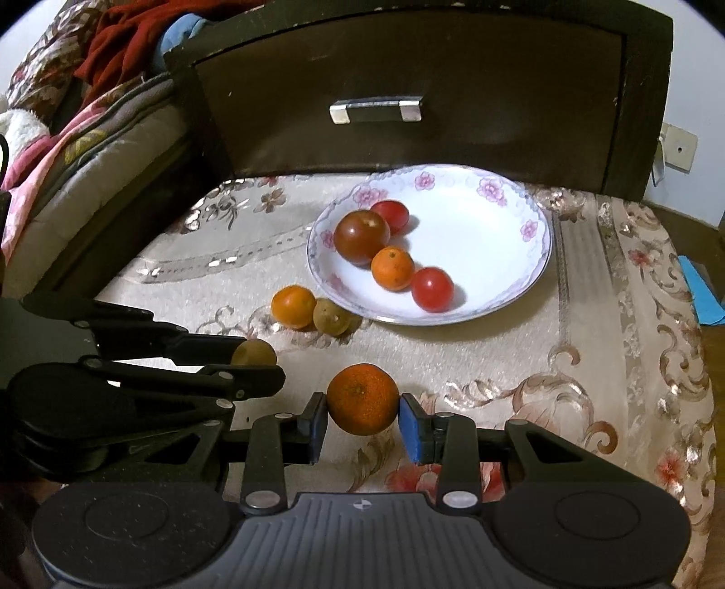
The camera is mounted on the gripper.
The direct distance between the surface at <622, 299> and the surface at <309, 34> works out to 351 mm.
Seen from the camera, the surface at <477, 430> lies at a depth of 89 mm.
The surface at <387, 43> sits 219 mm from the camera.
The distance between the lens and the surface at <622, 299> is 192 mm.
